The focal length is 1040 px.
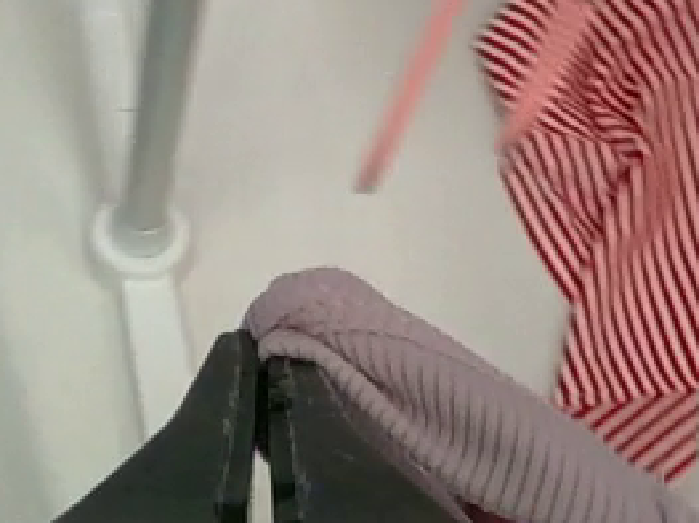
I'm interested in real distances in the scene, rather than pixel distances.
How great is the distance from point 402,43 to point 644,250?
0.219m

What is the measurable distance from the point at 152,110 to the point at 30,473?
0.662 ft

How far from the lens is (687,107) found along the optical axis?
677 mm

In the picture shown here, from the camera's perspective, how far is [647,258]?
640 millimetres

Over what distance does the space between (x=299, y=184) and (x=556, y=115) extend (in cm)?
17.7

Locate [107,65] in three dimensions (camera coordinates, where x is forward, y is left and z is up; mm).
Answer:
(642, 153, 124)

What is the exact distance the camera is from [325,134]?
670 millimetres

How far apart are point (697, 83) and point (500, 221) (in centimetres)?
15.8

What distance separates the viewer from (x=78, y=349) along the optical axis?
1.849 feet

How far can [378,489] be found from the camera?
93 millimetres

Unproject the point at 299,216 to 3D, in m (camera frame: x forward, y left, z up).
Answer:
(0.636, 0.032, 0.028)

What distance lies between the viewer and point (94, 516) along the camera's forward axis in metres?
0.087

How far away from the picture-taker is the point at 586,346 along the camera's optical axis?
61.8 centimetres

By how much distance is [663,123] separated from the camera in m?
0.677

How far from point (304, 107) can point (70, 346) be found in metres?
0.225

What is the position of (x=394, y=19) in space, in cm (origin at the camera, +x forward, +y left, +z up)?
(73.3, -3.1, 17.1)

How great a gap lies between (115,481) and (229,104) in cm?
59.0

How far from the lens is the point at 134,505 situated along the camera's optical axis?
0.290ft
